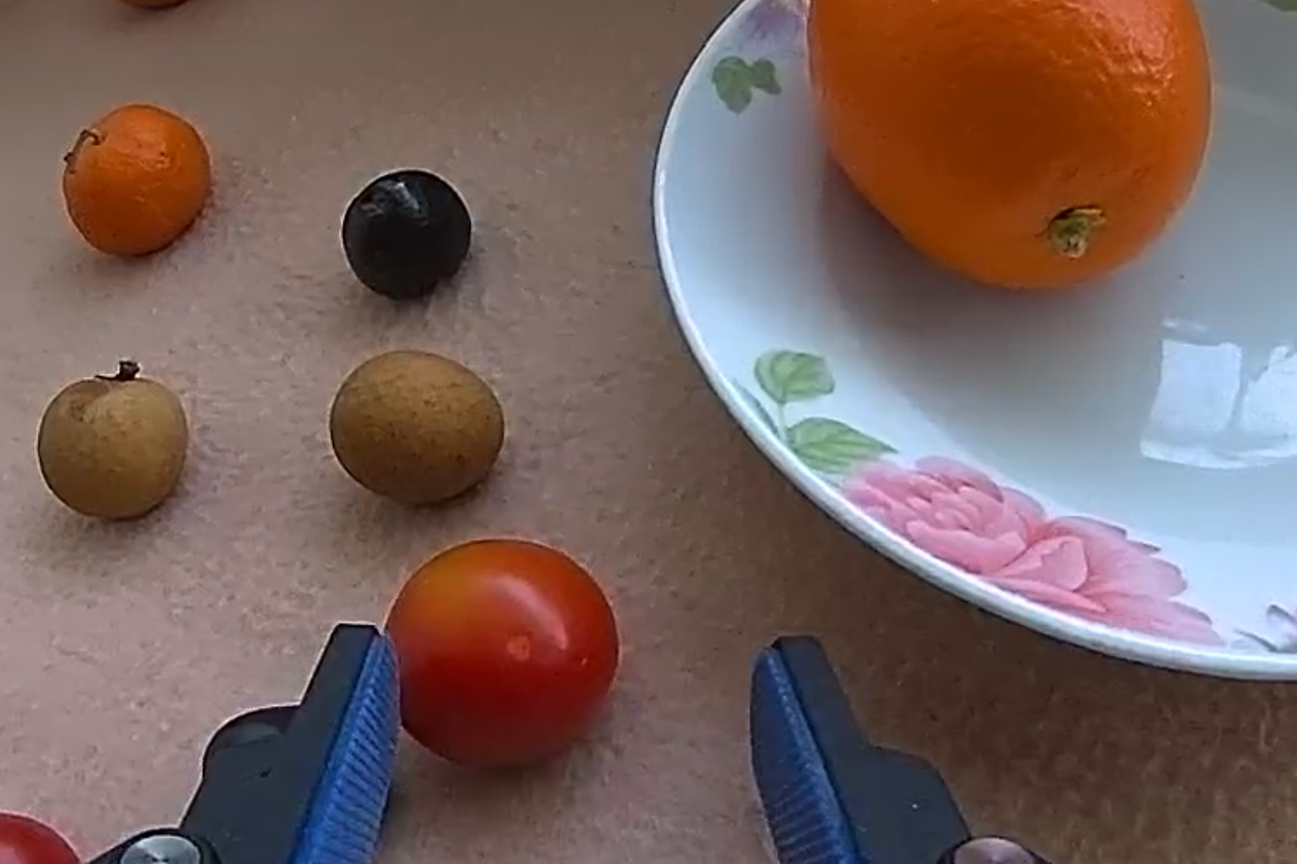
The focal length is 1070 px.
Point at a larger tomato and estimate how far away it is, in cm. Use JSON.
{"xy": [499, 655], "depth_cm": 12.7}
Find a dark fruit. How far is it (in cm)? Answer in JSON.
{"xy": [406, 232], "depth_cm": 19.7}
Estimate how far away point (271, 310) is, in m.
0.22
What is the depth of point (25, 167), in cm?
29.1
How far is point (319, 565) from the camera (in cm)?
17.3
